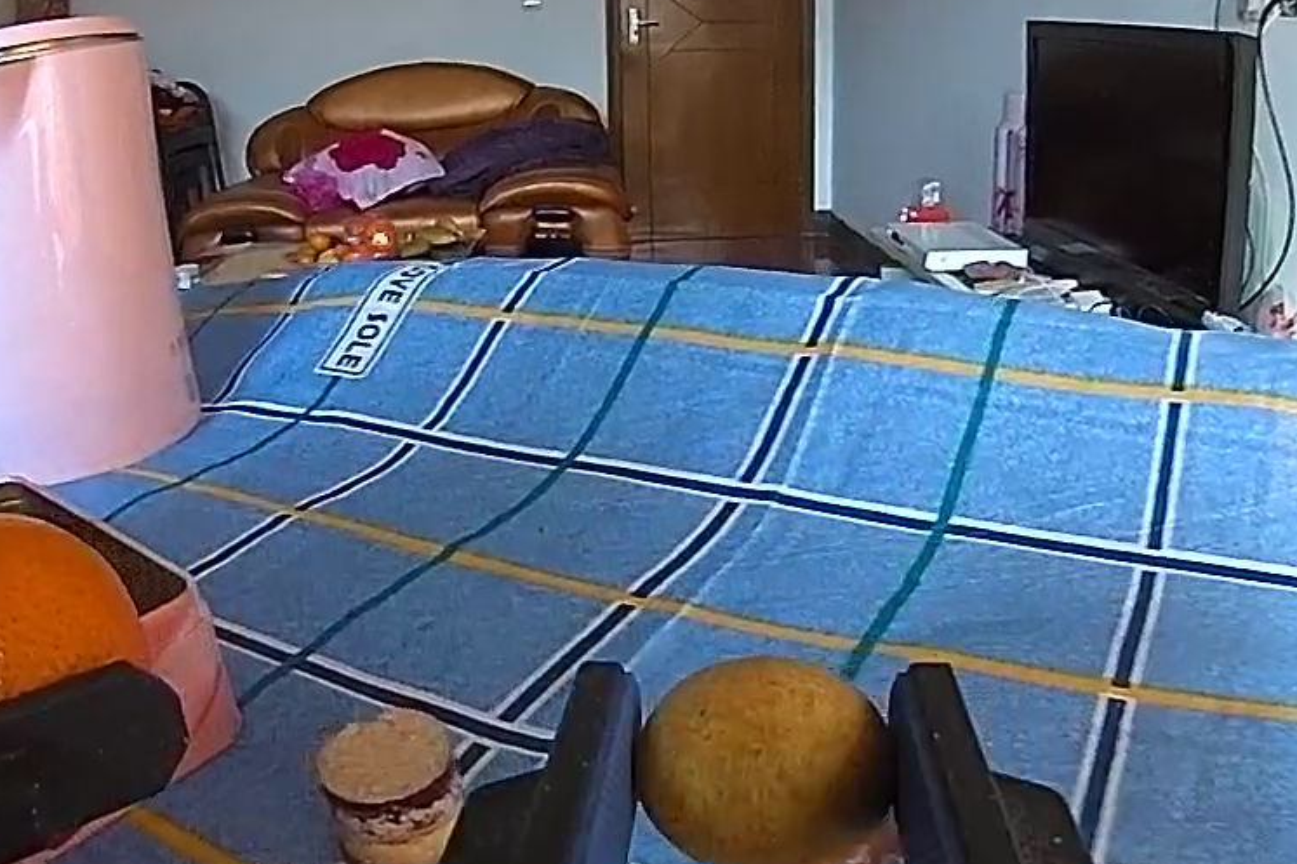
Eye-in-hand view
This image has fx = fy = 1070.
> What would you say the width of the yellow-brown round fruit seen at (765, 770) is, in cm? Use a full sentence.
A grasp on the yellow-brown round fruit seen at (765, 770) requires a jaw opening of about 2.7 centimetres.
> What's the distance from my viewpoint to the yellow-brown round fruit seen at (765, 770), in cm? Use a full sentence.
The yellow-brown round fruit seen at (765, 770) lies at roughly 10.9 centimetres from the camera.
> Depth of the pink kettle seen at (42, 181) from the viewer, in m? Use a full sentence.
The z-distance from the camera to the pink kettle seen at (42, 181) is 0.401 metres.
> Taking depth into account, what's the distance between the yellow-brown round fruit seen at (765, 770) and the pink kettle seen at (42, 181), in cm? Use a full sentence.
Taking depth into account, the yellow-brown round fruit seen at (765, 770) and the pink kettle seen at (42, 181) are 46.1 centimetres apart.
